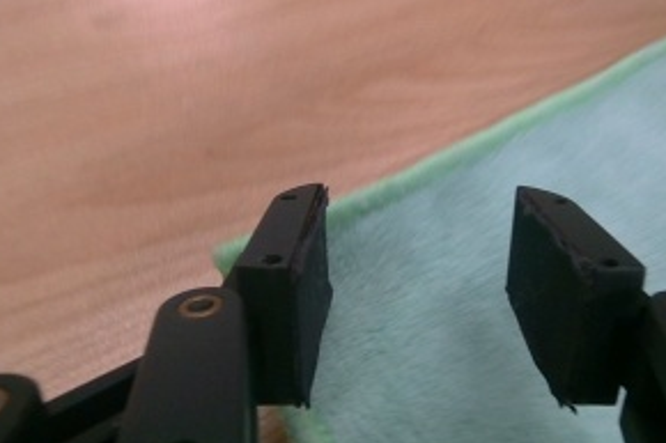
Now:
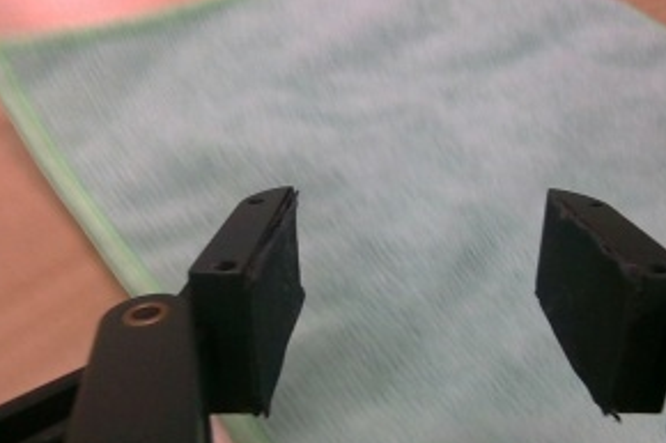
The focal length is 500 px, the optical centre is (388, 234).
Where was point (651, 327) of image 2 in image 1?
on the gripper
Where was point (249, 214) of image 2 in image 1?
on the gripper
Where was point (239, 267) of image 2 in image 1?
on the gripper
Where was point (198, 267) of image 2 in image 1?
on the gripper
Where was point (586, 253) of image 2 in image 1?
on the gripper
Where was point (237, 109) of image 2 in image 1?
hidden
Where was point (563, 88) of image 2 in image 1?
out of view
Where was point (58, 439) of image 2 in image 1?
on the gripper
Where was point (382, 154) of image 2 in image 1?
out of view
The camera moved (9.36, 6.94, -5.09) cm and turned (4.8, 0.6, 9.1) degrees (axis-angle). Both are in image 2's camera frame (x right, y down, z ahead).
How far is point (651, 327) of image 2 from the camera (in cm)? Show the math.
Same point in image 1: it moves with the camera, so can't triangulate
Estimated depth ~ 7.6 cm
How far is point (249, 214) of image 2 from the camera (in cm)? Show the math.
Same point in image 1: it moves with the camera, so can't triangulate
Estimated depth ~ 9.6 cm
